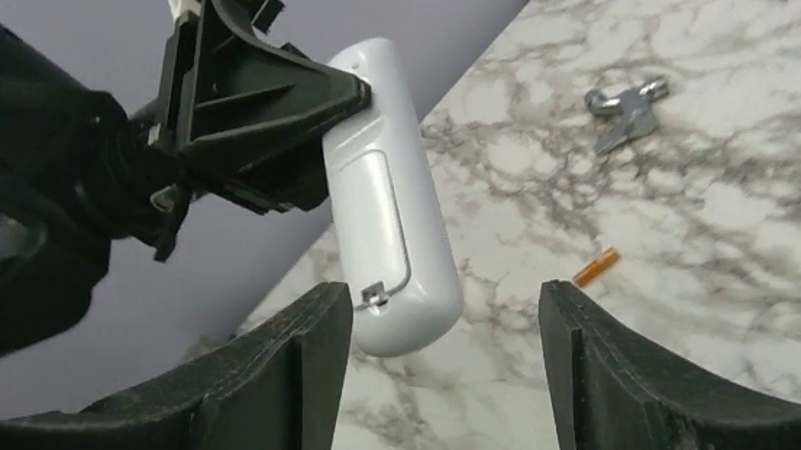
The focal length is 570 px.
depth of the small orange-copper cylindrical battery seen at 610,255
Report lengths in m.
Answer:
0.469 meters
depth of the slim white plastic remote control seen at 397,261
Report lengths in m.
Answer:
0.196 meters
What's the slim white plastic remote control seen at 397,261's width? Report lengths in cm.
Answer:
4.1 centimeters
